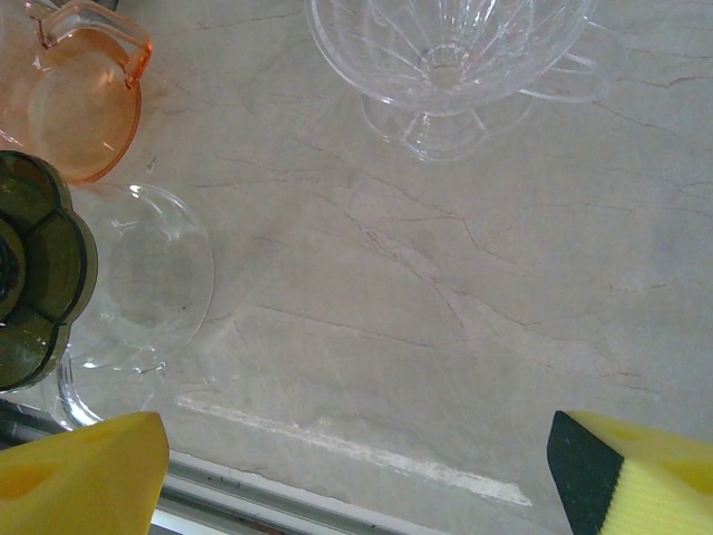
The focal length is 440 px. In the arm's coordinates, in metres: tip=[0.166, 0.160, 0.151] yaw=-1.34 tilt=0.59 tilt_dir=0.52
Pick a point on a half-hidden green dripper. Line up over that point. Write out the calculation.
Half-hidden green dripper: pixel (48, 250)
Where the gripper would land: (406, 362)
Gap right in the picture ≈ -0.124 m
Gap up in the picture ≈ 0.050 m
Picture right, in the arm's axes = (cos(yaw), sin(yaw)) = (cos(-1.34), sin(-1.34)) = (0.229, -0.973)
Picture up, in the arm's axes = (-sin(yaw), cos(yaw)) = (0.973, 0.229)
Move = gap right × picture right + gap up × picture up = -0.124 × (0.229, -0.973) + 0.050 × (0.973, 0.229) = (0.020, 0.132) m
Goal = tip + move = (0.166, 0.160) + (0.020, 0.132) = (0.186, 0.292) m
Distance to move = √(0.020² + 0.132²) = 0.134 m
Lined up to begin with (within 0.02 m)? 0.134 ≥ 0.02, so no
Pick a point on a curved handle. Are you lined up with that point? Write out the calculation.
Curved handle: pixel (585, 73)
Where the gripper would land: (406, 362)
Gap right in the picture ≈ 0.094 m
Gap up in the picture ≈ 0.147 m
Picture right, in the arm's axes = (cos(yaw), sin(yaw)) = (cos(-1.34), sin(-1.34)) = (0.229, -0.973)
Picture up, in the arm's axes = (-sin(yaw), cos(yaw)) = (0.973, 0.229)
Move = gap right × picture right + gap up × picture up = 0.094 × (0.229, -0.973) + 0.147 × (0.973, 0.229) = (0.165, -0.058) m
Goal = tip + move = (0.166, 0.160) + (0.165, -0.058) = (0.331, 0.102) m
Distance to move = √(0.165² + (-0.058)²) = 0.175 m
Lined up (within 0.02 m)? 0.175 ≥ 0.02, so no
